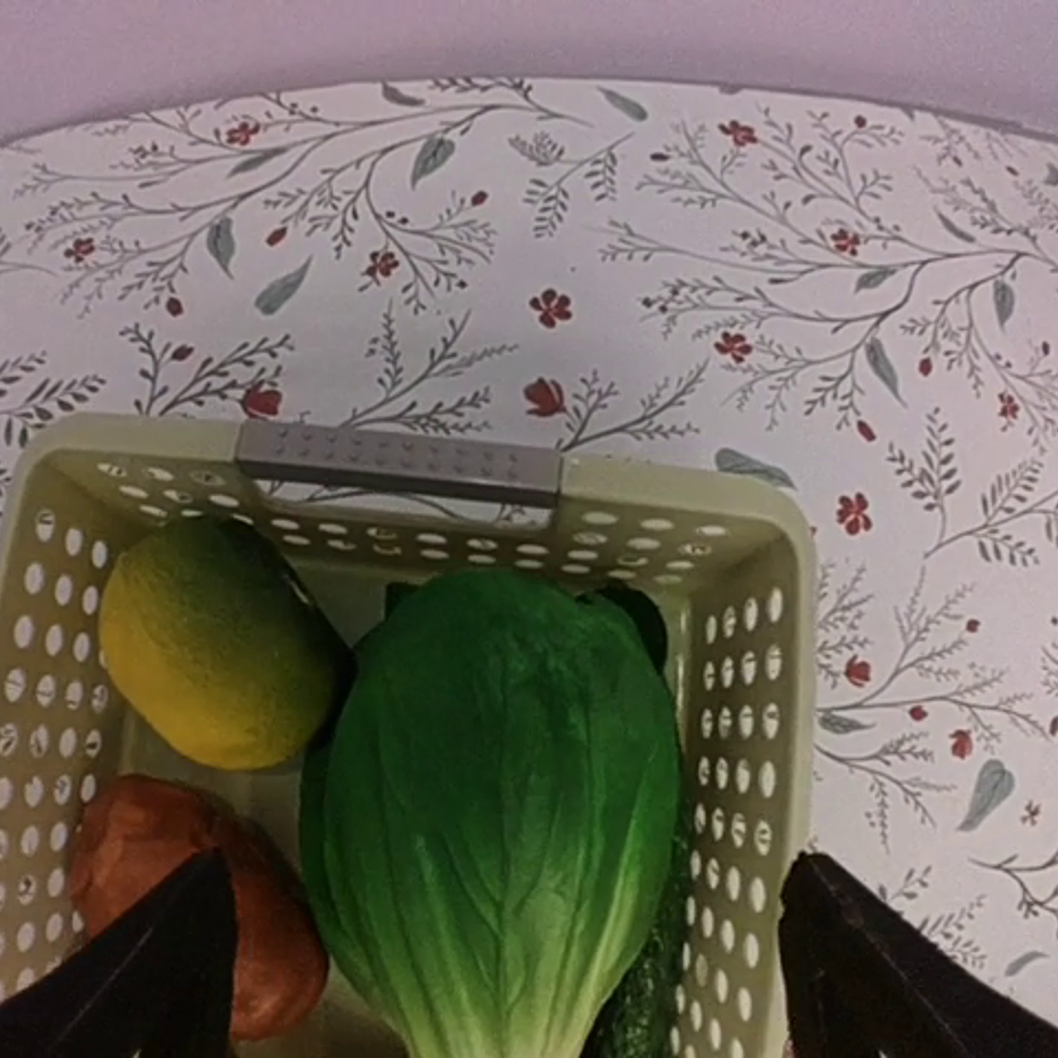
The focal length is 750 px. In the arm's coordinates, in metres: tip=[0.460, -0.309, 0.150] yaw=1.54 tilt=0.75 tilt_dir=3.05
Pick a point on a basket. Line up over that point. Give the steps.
Basket: at (717, 545)
Going straight down, the gripper lands at: (490, 836)
Gap right in the picture ≈ 0.061 m
Gap up in the picture ≈ 0.073 m
Picture right, in the arm's axes = (cos(yaw), sin(yaw)) = (cos(1.54), sin(1.54)) = (0.031, 1.000)
Picture up, in the arm's axes = (-sin(yaw), cos(yaw)) = (-1.000, 0.031)
Move = gap right · picture right + gap up · picture up = 0.061 · (0.031, 1.000) + 0.073 · (-1.000, 0.031) = (-0.071, 0.063) m
New position = tip + move = (0.460, -0.309) + (-0.071, 0.063) = (0.389, -0.246) m
Length of the move = √((-0.071)² + 0.063²) = 0.095 m
Lined up to begin with (within 0.02 m)? 0.095 ≥ 0.02, so no
